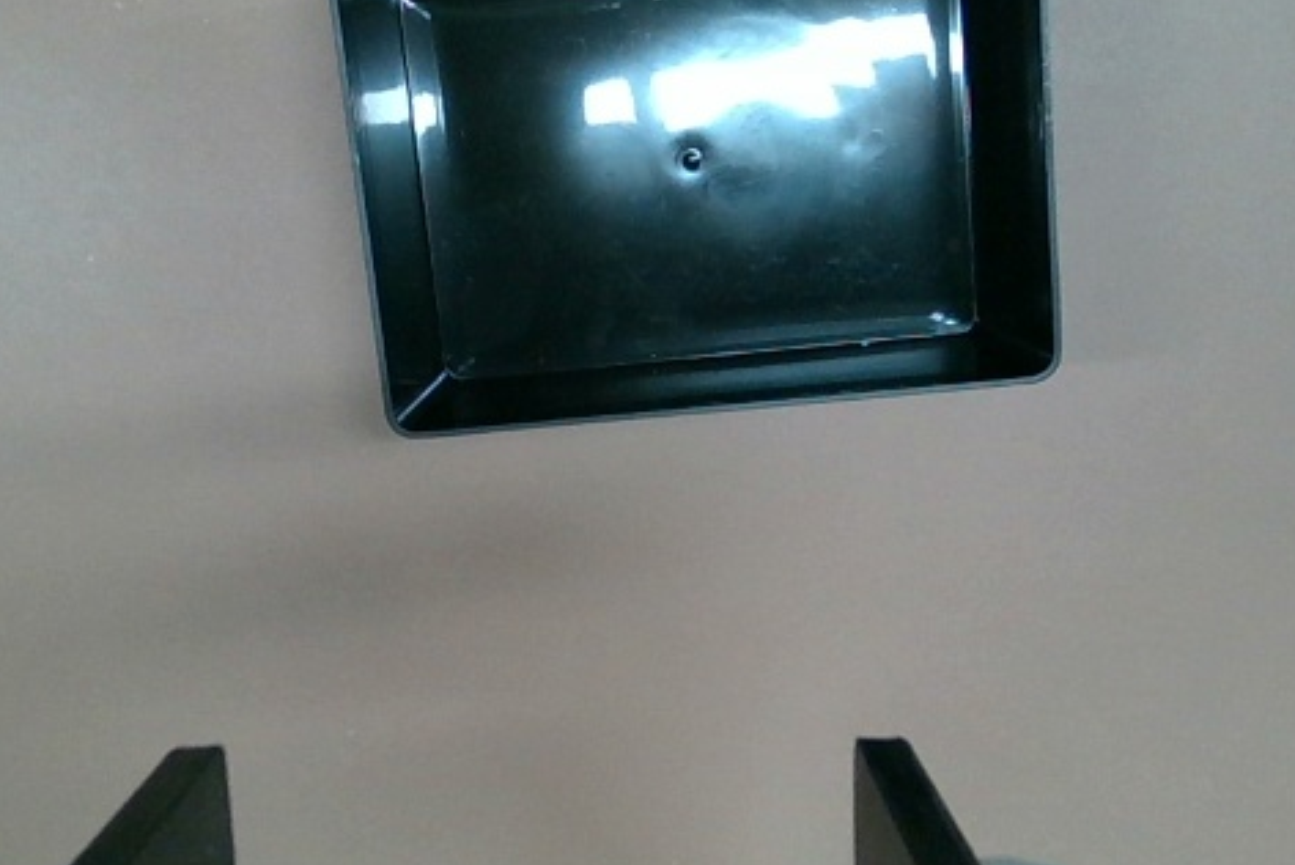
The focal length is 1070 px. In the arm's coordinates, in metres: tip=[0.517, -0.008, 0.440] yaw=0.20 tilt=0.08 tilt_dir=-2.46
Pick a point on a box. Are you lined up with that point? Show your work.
Box: pixel (369, 210)
Where the gripper would land: (644, 358)
Error right in the picture: about -0.133 m
Error up in the picture: about 0.085 m
Picture right, in the arm's axes = (cos(yaw), sin(yaw)) = (cos(0.20), sin(0.20)) = (0.980, 0.199)
Picture up, in the arm's axes = (-sin(yaw), cos(yaw)) = (-0.199, 0.980)
Move = error right * picture right + error up * picture up = -0.133 * (0.980, 0.199) + 0.085 * (-0.199, 0.980) = (-0.147, 0.057) m
Target = tip + move = (0.517, -0.008) + (-0.147, 0.057) = (0.370, 0.049) m
Length of the move = sqrt((-0.147)^2 + 0.057^2) = 0.158 m
Lined up (within 0.02 m)? 0.158 >= 0.02, so no
